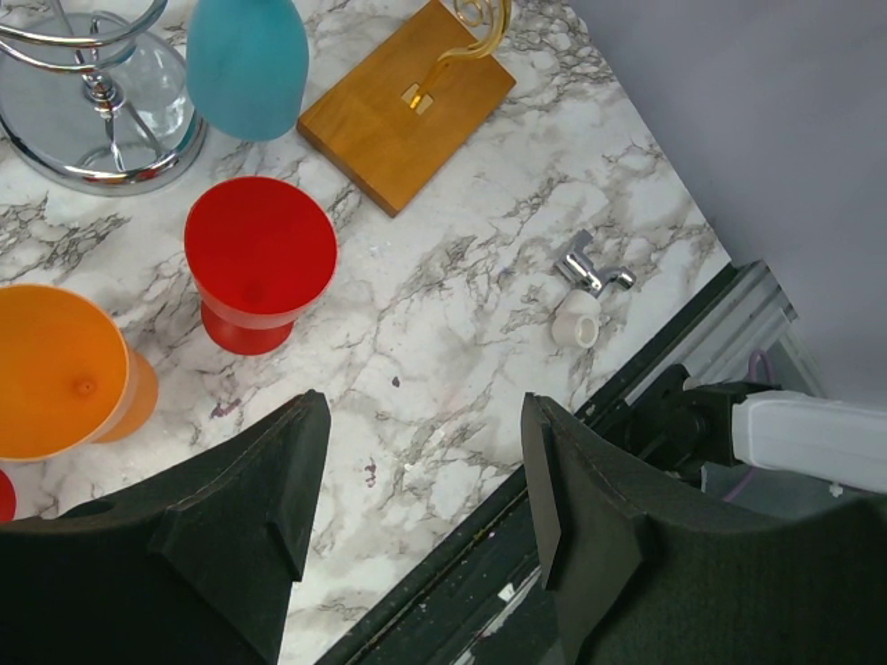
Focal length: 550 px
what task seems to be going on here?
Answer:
the gripper is open over a marble-patterned surface with cups and other items, maybe about to pick something up, but the exact task isn't clear.
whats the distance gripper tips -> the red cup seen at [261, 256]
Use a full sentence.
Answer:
Right now, the red cup seen at [261, 256] is 208 millimeters from the gripper tips.
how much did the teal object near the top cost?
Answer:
i can't tell its price from a photo.
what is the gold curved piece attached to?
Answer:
it's attached to a flat wooden block.
